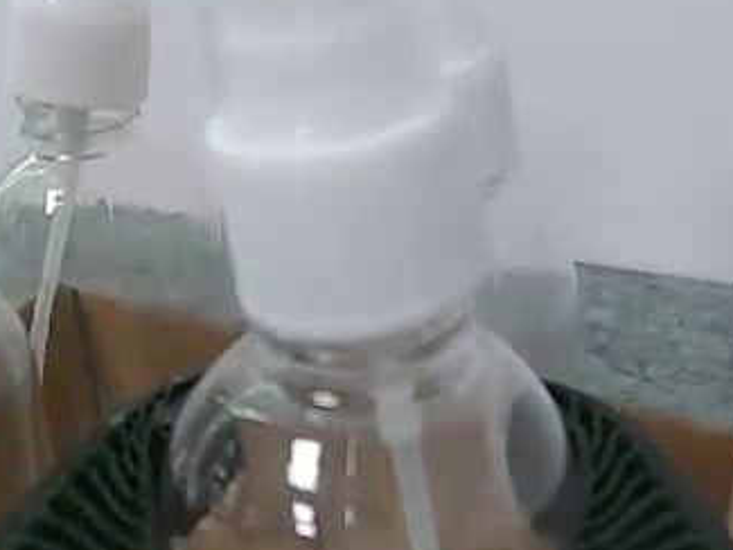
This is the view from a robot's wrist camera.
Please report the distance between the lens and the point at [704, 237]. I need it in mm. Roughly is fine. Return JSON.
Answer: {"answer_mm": 370}
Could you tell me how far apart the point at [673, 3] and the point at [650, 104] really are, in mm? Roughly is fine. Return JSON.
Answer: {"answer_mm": 38}
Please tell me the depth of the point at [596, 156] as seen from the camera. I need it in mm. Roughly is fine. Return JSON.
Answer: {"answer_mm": 371}
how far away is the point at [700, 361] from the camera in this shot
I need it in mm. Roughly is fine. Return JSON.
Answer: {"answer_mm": 334}
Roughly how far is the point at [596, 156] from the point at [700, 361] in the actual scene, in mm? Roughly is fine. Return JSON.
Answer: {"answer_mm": 85}
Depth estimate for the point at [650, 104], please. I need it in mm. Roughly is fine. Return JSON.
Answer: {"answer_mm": 353}
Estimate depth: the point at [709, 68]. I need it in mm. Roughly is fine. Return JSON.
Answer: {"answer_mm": 337}
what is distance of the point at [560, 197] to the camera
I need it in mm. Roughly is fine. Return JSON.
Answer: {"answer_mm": 385}
